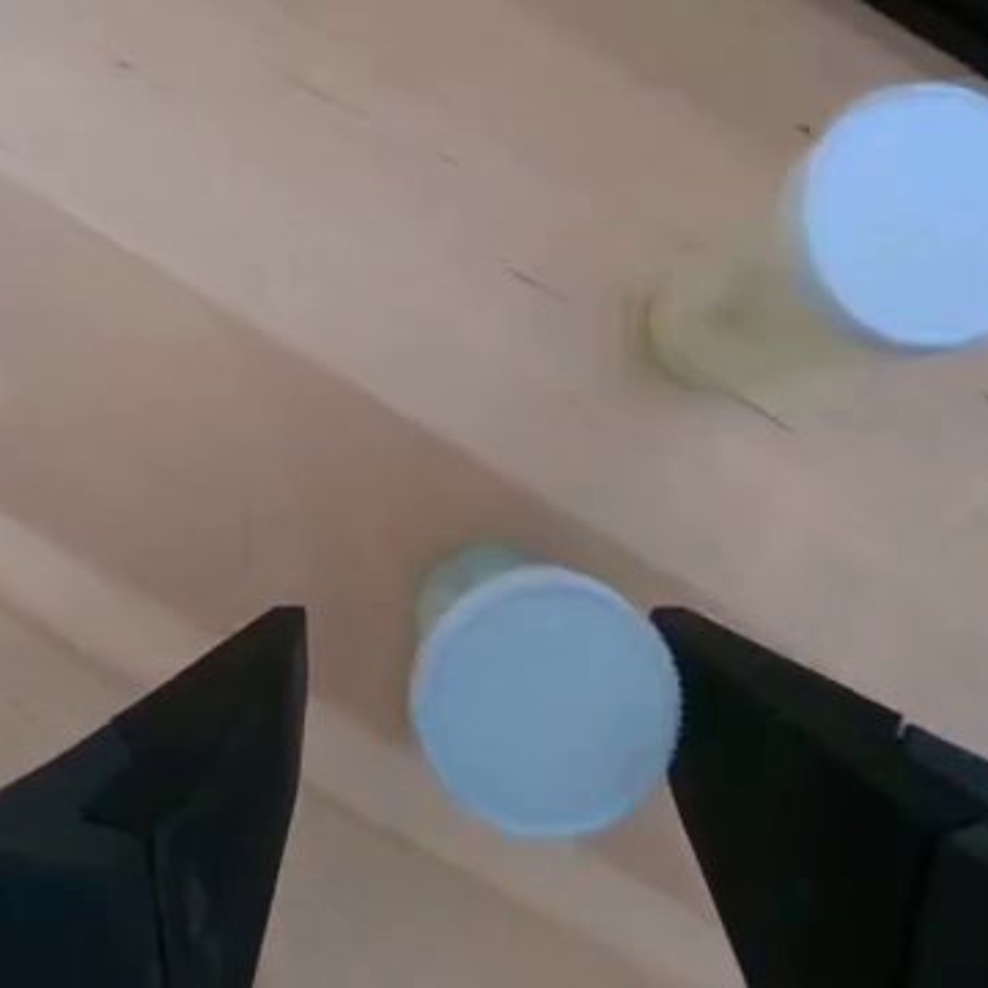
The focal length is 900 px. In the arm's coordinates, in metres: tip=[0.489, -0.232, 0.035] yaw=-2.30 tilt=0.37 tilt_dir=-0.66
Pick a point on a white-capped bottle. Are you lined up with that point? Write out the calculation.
White-capped bottle: pixel (539, 698)
Going straight down, the gripper lands at: (497, 644)
Offset right in the picture ≈ 0.002 m
Offset up in the picture ≈ -0.001 m
Picture right, in the arm's axes = (cos(yaw), sin(yaw)) = (cos(-2.30), sin(-2.30)) = (-0.666, -0.746)
Picture up, in the arm's axes = (-sin(yaw), cos(yaw)) = (0.746, -0.666)
Move = offset right · picture right + offset up · picture up = 0.002 · (-0.666, -0.746) + (-0.001) · (0.746, -0.666) = (-0.002, -0.001) m
Target = tip + move = (0.489, -0.232) + (-0.002, -0.001) = (0.487, -0.233) m
Distance to move = √((-0.002)² + (-0.001)²) = 0.002 m
Lined up (within 0.02 m)? 0.002 < 0.02, so yes
